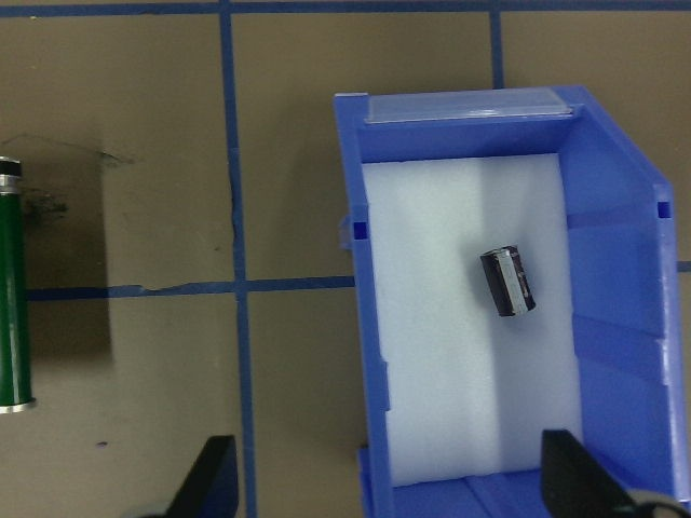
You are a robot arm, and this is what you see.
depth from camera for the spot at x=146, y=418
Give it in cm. 42.5 centimeters from the camera.
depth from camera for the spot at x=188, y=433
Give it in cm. 42.7 centimeters from the camera.
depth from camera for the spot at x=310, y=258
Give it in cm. 43.3 centimeters from the camera.
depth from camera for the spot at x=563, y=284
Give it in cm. 44.0 centimeters from the camera.
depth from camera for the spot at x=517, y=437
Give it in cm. 43.7 centimeters from the camera.
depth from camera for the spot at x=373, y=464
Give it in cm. 31.1 centimeters from the camera.
